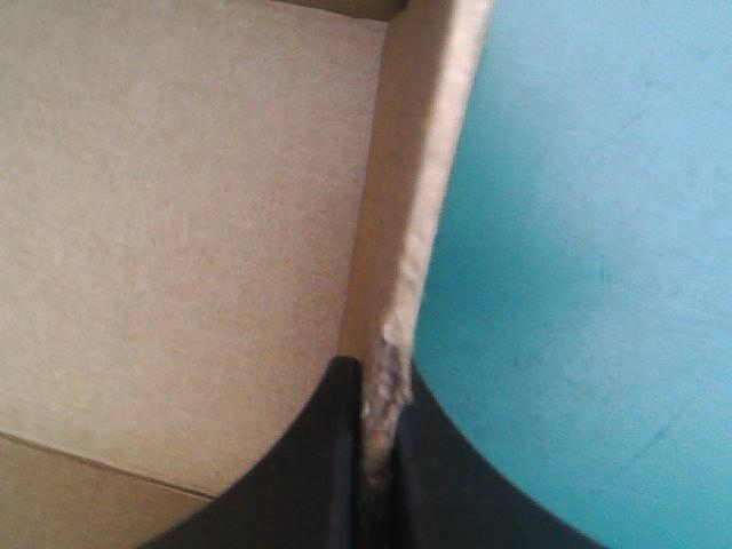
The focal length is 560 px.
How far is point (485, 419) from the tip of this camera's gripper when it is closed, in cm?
8.1

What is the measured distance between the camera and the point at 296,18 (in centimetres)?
16.9

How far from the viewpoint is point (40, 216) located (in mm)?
192

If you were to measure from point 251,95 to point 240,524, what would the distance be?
138 mm

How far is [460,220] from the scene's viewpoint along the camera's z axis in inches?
7.04

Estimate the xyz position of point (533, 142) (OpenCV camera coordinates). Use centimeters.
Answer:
(5.1, -3.2, 17.1)

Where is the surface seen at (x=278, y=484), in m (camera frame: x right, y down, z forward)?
(-0.011, 0.030, 0.072)

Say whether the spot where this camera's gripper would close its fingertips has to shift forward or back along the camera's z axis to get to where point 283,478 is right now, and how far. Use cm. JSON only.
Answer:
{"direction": "back", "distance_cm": 4.8}

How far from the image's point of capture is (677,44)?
0.522 feet

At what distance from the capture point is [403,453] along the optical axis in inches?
3.23

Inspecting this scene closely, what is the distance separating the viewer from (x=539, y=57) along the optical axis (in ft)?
0.547

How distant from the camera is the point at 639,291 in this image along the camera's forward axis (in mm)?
173

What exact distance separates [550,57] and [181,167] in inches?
4.64

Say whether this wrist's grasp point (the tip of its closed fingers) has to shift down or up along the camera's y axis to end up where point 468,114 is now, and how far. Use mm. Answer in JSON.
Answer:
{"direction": "up", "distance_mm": 73}

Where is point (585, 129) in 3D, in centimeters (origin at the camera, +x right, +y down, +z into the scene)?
(6.5, -3.5, 16.8)

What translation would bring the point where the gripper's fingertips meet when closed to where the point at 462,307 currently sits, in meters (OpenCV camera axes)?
(0.030, -0.013, 0.061)

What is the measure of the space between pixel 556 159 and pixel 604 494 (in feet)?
0.362

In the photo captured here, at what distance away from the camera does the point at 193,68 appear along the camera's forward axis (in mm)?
175

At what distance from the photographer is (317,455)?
3.16 inches

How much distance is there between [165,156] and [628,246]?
146 millimetres

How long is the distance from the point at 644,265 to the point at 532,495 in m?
0.085

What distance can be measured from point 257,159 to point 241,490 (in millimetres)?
123
